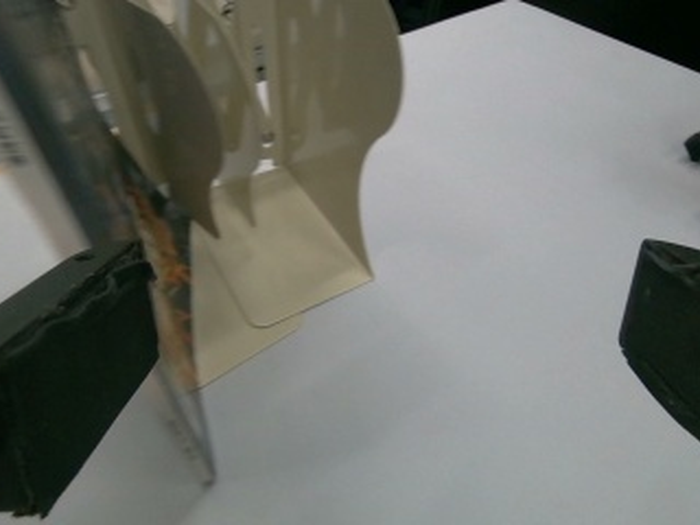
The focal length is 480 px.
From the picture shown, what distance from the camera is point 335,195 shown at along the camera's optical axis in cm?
31.7

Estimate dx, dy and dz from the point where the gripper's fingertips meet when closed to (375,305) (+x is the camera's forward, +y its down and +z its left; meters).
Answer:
(0.188, 0.025, -0.004)

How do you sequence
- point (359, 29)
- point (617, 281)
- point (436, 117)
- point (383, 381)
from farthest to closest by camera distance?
point (436, 117) > point (617, 281) > point (383, 381) > point (359, 29)

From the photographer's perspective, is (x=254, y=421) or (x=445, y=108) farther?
(x=445, y=108)

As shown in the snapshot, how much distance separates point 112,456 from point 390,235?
0.704ft

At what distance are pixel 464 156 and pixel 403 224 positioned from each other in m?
0.106

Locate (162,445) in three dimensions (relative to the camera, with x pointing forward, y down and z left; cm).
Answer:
(23.9, 9.2, 9.4)

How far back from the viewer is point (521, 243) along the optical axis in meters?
0.341

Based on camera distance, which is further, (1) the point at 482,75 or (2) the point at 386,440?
(1) the point at 482,75

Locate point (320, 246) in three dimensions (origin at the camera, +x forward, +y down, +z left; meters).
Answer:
(0.331, -0.011, 0.020)

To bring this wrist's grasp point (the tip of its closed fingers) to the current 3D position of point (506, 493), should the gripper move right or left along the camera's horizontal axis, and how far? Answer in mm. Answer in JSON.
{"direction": "right", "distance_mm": 64}

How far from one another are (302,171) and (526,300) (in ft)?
0.595

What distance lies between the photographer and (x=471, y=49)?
54.9 centimetres

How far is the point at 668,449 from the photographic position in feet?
0.801

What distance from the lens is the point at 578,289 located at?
1.031 ft

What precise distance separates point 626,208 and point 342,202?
0.765 feet

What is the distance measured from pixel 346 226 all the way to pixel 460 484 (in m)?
0.171

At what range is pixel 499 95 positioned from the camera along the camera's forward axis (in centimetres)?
48.3

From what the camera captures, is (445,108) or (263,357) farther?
(445,108)

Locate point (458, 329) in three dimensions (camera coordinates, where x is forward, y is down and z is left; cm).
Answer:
(29.0, 4.1, -6.7)

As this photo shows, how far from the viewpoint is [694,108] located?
0.480m

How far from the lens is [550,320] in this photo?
0.297 meters

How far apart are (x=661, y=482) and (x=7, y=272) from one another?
403 millimetres

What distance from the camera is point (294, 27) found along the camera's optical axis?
0.271 metres

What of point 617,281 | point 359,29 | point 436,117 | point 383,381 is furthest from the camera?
point 436,117

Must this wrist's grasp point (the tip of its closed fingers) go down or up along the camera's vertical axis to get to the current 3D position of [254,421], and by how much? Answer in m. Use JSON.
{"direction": "down", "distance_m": 0.081}

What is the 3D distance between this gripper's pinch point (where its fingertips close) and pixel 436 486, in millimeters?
162
